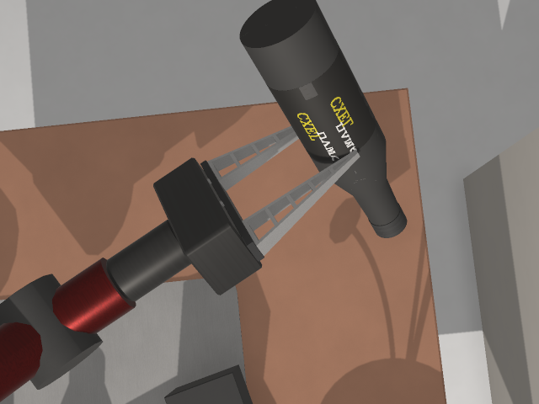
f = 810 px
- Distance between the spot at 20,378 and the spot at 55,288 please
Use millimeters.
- About 75 millimetres apart.
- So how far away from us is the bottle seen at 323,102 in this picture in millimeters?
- That's 586 millimetres.
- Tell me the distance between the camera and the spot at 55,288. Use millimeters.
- 639 millimetres, roughly.
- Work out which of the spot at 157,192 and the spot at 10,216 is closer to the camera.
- The spot at 157,192, it seems.
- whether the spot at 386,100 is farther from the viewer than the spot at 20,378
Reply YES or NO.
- YES
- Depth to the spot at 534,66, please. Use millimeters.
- 1618 millimetres, roughly.
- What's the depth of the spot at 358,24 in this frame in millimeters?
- Depth: 1639 millimetres.
